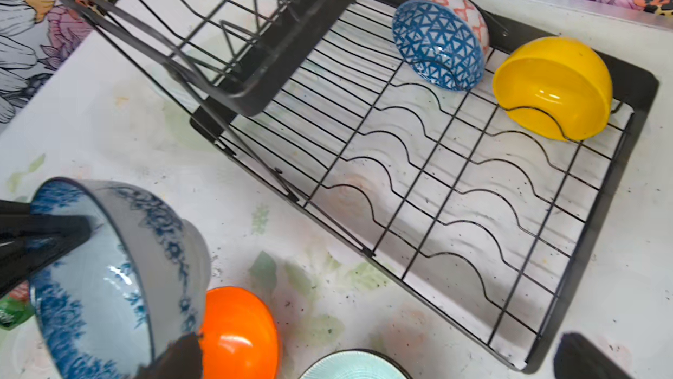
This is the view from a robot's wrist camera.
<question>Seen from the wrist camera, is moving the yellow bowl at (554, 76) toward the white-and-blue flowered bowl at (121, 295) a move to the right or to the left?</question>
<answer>left</answer>
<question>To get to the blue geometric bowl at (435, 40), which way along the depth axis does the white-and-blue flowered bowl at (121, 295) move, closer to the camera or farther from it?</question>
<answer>farther</answer>
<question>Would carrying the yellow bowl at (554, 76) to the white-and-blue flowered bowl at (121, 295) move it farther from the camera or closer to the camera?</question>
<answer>closer</answer>
